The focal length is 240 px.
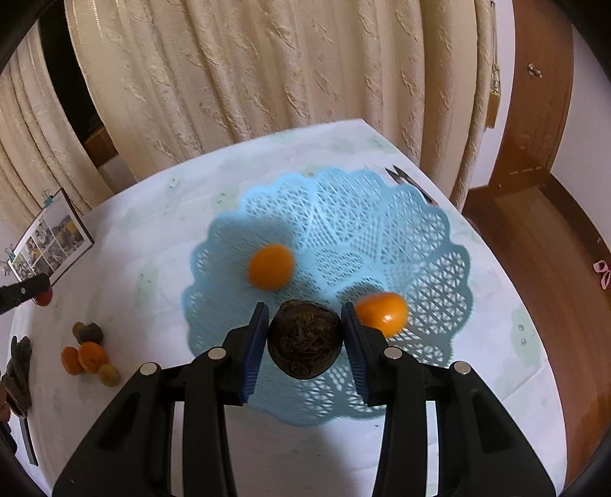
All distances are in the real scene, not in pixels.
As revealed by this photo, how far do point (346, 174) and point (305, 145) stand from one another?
0.619ft

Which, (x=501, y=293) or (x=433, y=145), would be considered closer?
(x=501, y=293)

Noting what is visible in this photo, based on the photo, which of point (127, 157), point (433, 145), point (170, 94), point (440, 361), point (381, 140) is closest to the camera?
point (440, 361)

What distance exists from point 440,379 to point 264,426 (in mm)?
140

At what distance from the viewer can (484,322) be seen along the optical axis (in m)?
0.154

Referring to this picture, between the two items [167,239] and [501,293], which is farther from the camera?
[167,239]

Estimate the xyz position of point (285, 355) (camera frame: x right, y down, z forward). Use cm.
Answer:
(-0.9, 5.1, 10.6)

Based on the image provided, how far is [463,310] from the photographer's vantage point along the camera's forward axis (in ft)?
0.393

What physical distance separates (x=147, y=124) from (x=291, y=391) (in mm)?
711

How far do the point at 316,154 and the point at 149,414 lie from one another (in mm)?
368

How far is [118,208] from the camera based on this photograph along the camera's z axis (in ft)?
1.234

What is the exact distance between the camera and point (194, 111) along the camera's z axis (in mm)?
518

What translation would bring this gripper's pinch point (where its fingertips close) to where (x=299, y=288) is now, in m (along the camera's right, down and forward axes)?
(-0.004, -0.004, 0.079)

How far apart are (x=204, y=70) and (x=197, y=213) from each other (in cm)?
46.3

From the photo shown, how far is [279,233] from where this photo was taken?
0.233 meters

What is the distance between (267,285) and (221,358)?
121 millimetres

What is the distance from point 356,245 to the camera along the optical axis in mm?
226

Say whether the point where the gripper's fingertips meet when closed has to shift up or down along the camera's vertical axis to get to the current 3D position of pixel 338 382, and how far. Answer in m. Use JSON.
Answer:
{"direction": "down", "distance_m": 0.048}

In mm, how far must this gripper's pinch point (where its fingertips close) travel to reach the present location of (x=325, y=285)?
78

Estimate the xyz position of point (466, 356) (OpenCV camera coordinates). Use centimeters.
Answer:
(13.1, 8.5, 14.2)

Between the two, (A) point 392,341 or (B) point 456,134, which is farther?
(B) point 456,134

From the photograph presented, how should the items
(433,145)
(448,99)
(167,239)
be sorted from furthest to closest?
(433,145) > (448,99) > (167,239)

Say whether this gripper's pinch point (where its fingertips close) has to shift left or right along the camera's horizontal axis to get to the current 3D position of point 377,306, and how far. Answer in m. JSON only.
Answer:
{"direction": "right", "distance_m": 0.049}

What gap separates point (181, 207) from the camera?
32.7 cm

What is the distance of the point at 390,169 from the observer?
0.979ft

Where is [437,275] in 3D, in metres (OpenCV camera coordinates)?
(0.105, 0.019, 0.161)

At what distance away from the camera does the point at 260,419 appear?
144 mm
